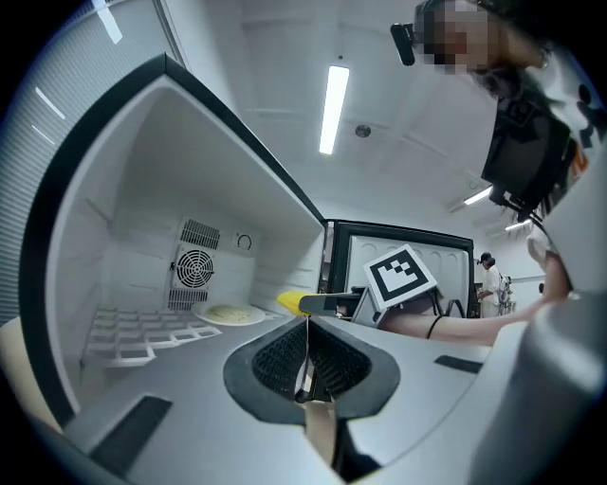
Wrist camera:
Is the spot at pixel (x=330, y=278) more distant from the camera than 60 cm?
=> No
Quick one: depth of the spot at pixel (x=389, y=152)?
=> 189 cm
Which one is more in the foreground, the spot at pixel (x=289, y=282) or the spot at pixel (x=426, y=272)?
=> The spot at pixel (x=426, y=272)
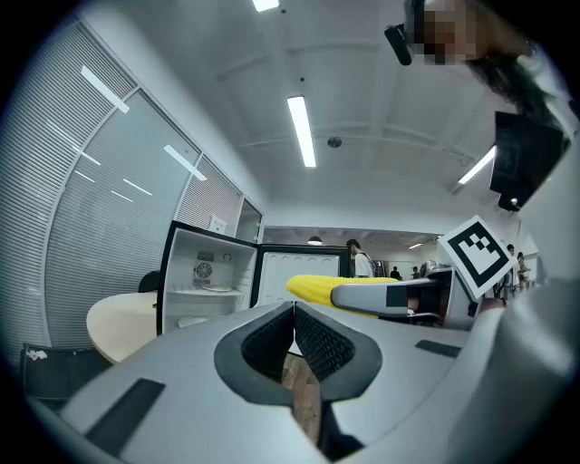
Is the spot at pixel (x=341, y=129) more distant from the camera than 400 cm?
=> No
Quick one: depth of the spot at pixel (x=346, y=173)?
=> 275 cm
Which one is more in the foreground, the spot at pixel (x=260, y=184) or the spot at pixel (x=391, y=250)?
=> The spot at pixel (x=260, y=184)
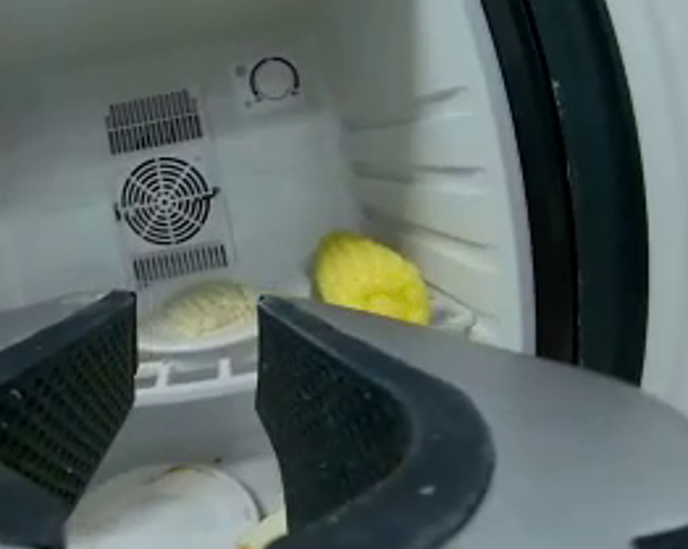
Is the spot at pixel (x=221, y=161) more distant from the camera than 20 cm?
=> Yes
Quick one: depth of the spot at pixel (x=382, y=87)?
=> 25 cm
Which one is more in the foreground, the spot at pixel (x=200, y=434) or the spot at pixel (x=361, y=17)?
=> The spot at pixel (x=361, y=17)
